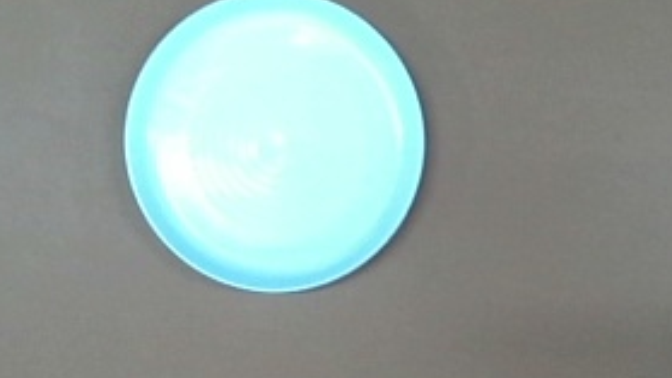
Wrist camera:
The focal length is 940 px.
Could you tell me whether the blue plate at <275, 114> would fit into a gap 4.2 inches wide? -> No
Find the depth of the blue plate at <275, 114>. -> 23.1 inches
